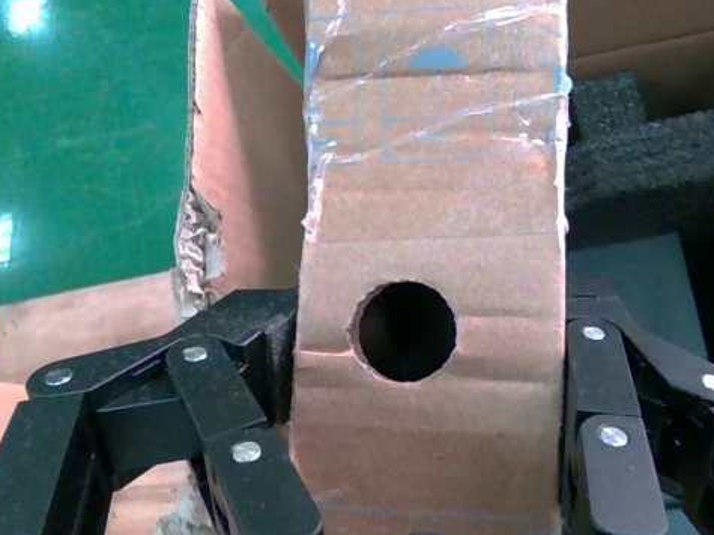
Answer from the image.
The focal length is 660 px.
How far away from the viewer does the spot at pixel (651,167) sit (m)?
Its depth is about 0.37 meters.
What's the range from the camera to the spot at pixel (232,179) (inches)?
The camera is 12 inches from the spot at pixel (232,179).
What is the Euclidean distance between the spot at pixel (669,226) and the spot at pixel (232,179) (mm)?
I get 299 millimeters.
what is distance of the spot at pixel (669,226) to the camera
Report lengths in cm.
About 43 centimeters from the camera.
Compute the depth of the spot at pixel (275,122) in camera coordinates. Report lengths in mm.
364 millimeters or so.
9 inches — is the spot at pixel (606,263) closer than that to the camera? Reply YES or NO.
NO
